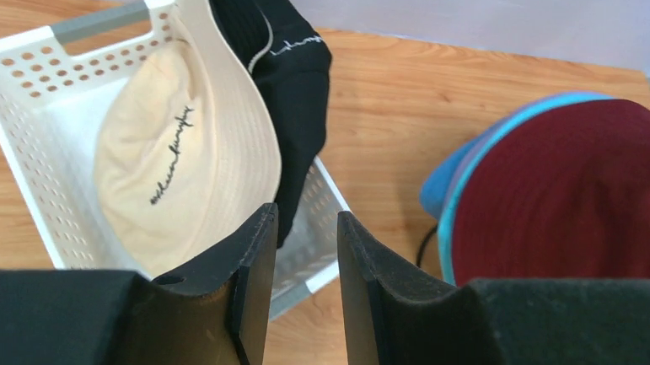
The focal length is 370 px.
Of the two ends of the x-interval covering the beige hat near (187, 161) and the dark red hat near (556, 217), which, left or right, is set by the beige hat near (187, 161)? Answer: Left
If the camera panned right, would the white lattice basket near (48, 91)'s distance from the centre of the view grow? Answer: Yes
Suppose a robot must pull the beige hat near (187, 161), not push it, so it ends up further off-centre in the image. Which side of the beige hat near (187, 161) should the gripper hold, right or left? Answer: Left
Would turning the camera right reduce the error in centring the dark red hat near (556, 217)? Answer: Yes
